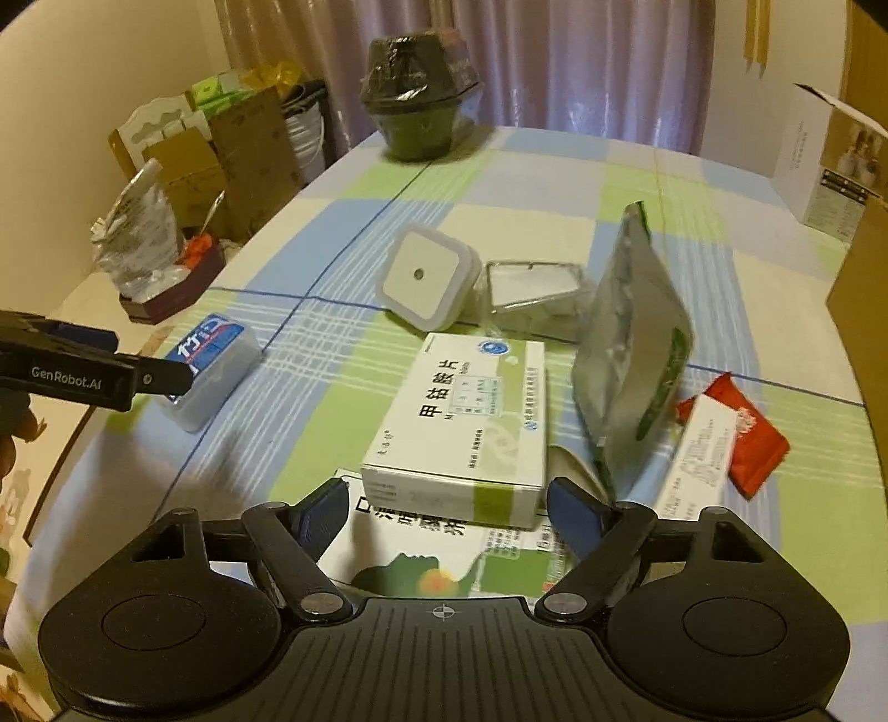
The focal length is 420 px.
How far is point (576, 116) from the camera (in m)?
1.18
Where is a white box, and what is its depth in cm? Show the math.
Location: (458, 447)
Edge pixels: (383, 422), (545, 436)
Apparent size = √((545 - 383)² + (436 - 422)²) = 163 px
Real size ≈ 7.1 cm
Depth = focal length × real size / apparent size = 420 × 7.1 / 163 = 18.3 cm
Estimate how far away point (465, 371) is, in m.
0.21
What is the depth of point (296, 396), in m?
0.27
